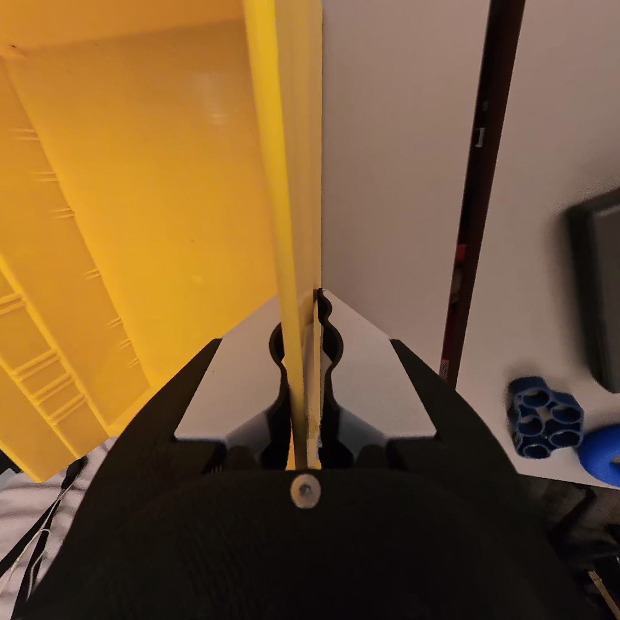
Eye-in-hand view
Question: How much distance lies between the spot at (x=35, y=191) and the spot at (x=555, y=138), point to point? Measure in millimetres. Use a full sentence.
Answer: The real-world distance between the spot at (x=35, y=191) and the spot at (x=555, y=138) is approximately 305 mm.

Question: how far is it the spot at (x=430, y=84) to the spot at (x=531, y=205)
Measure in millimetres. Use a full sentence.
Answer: A straight line from the spot at (x=430, y=84) to the spot at (x=531, y=205) would be 92 mm long.

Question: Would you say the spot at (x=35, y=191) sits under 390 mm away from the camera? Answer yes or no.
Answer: Yes

